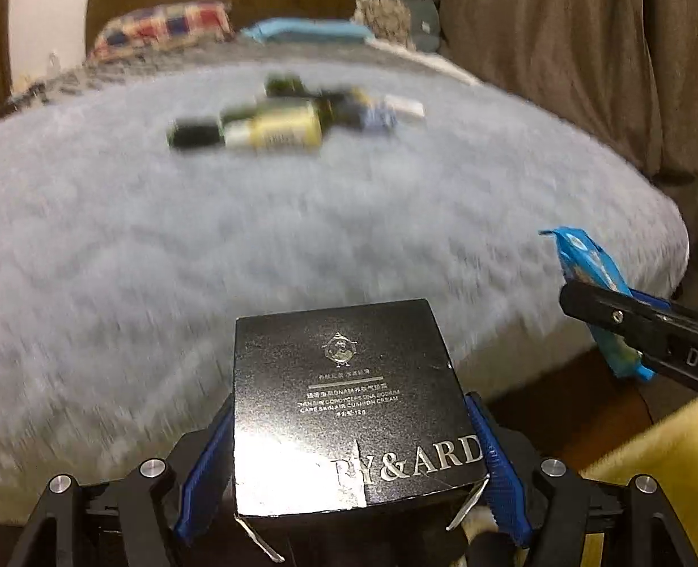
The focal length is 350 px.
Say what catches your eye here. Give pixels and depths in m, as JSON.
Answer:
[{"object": "pack", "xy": [589, 277], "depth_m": 0.146}]

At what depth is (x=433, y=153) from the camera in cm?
30.9

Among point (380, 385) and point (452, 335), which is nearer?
point (380, 385)

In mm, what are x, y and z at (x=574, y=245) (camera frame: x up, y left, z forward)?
(21, -114, 151)

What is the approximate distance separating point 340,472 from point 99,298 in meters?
0.15

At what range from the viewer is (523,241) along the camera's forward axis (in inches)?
9.52

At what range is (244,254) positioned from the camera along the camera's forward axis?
7.32 inches

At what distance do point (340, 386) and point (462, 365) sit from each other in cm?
14.9

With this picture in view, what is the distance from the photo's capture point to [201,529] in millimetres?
62

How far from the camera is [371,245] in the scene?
0.674 ft

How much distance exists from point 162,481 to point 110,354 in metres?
0.10

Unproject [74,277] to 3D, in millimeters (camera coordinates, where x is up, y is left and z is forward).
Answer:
(7, 157, 155)

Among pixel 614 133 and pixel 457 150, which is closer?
pixel 457 150

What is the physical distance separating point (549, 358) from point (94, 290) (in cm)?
36.5

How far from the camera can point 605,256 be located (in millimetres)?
151

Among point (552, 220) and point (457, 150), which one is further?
point (457, 150)

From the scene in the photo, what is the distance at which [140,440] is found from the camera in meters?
0.13

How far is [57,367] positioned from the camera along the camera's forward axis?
0.411ft
